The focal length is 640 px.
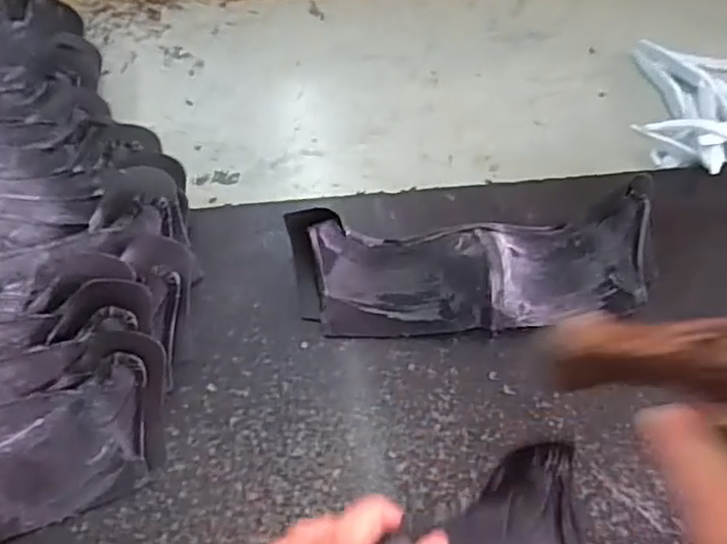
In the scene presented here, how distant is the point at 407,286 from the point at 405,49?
0.709 ft

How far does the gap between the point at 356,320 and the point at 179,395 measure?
10.3cm

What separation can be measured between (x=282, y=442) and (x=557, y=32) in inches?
14.62

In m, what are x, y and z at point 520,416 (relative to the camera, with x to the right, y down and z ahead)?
(0.083, 0.077, 0.341)

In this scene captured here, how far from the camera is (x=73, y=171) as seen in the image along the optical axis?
37.8 cm

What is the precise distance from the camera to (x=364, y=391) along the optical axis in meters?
0.346

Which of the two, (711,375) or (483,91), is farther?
(483,91)

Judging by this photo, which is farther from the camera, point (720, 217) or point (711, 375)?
point (720, 217)

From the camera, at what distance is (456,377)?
1.145 feet

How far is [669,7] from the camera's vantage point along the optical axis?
50.7cm

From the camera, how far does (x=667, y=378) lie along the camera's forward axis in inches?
8.20

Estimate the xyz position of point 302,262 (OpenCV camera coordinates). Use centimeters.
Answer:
(-3.5, -0.6, 36.8)

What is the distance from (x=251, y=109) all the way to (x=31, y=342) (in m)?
0.223

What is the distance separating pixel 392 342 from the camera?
35.5 cm

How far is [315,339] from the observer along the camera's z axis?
35.6 cm

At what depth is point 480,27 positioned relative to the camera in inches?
19.59

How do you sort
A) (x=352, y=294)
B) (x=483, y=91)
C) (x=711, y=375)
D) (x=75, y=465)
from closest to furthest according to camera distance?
(x=711, y=375)
(x=75, y=465)
(x=352, y=294)
(x=483, y=91)

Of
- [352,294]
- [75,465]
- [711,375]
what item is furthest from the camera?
[352,294]

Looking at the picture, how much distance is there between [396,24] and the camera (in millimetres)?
496

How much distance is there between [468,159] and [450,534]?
253 mm

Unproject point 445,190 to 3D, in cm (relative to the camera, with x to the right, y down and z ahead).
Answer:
(5.1, -5.1, 39.9)

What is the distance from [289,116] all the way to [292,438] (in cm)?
23.2
